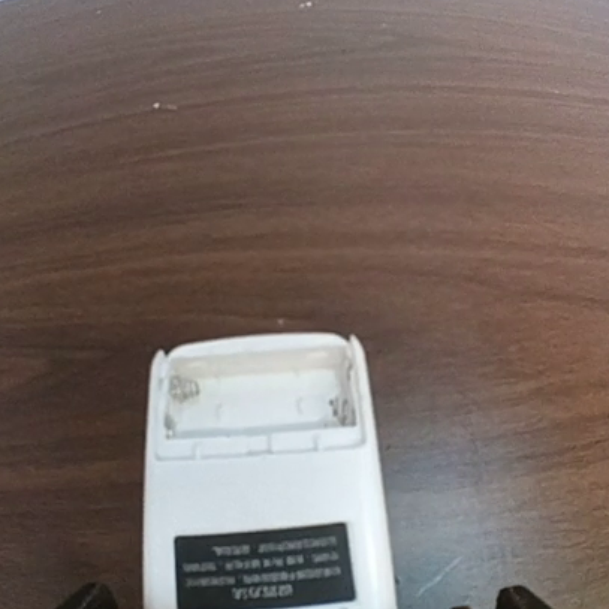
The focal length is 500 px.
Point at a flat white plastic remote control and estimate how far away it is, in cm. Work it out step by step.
Pixel: (265, 493)
Opposite edges: (143, 524), (386, 516)
Apparent size = √((386 - 143)² + (524 - 516)²) = 243 px
Physical size ≈ 5.3 cm
Distance from the camera = focal length × physical size / apparent size = 500 × 5.3 / 243 = 10.9 cm
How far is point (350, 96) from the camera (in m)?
0.209
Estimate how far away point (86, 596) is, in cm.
8.4
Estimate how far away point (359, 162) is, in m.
0.184
